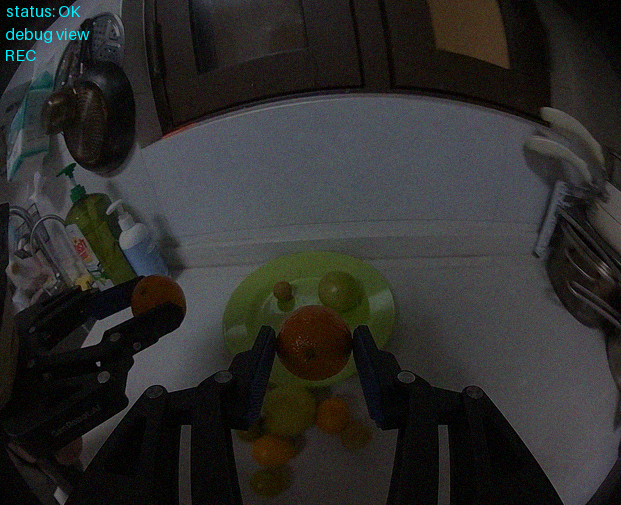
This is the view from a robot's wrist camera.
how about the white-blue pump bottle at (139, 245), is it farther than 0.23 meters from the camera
yes
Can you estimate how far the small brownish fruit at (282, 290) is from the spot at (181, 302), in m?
0.185 meters or so.
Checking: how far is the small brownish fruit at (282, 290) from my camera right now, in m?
It's about 0.316 meters away.
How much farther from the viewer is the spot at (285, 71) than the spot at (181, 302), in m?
The spot at (285, 71) is farther by 0.134 meters.
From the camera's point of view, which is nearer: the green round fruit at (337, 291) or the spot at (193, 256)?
That's the green round fruit at (337, 291).
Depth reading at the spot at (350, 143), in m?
Roughly 0.281 meters.
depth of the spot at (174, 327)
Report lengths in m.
Roughly 0.123 meters.
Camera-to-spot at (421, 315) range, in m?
It's roughly 0.282 meters from the lens.
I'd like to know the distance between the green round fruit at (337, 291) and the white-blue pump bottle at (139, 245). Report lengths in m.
About 0.320 meters.
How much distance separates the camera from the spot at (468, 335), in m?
The depth is 0.244 meters.
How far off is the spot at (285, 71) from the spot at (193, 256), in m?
Just about 0.359 meters.
